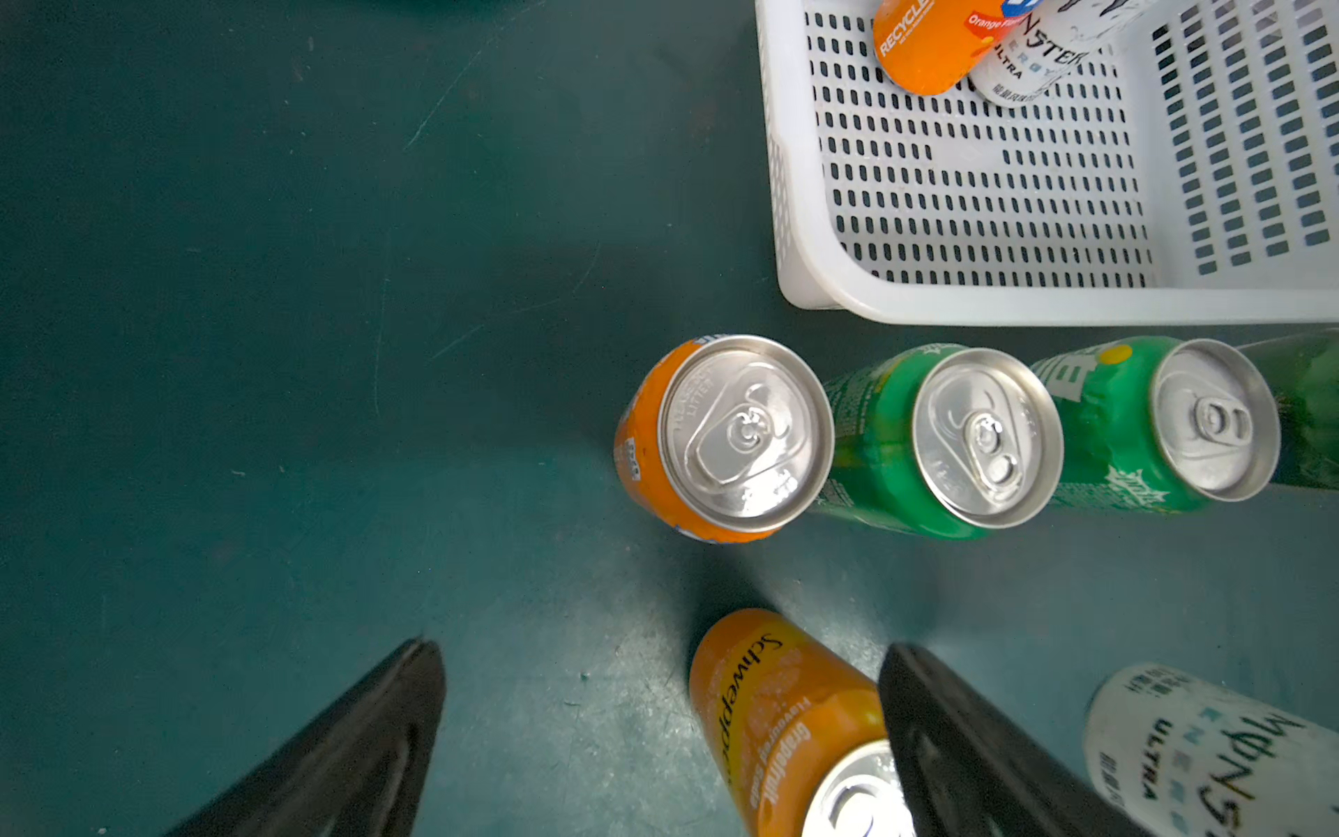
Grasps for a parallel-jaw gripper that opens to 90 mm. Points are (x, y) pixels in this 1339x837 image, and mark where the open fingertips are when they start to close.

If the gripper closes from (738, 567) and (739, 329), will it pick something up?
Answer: Yes

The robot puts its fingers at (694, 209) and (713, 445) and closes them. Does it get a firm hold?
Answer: No

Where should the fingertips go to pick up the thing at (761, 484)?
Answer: [[688, 322], [739, 567]]

